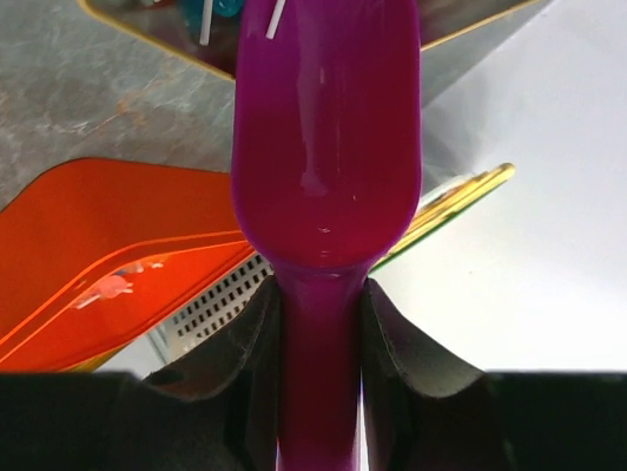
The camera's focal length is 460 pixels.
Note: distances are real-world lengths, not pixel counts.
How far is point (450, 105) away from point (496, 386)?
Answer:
21.6 in
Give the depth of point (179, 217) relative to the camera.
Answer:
10.6 in
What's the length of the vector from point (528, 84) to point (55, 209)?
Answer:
18.7 in
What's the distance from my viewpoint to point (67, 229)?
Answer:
8.7 in
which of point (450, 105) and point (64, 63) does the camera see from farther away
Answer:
point (450, 105)
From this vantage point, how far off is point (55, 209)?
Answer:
8.7 in
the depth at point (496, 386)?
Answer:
1.4 in
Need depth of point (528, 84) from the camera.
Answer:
19.3 in
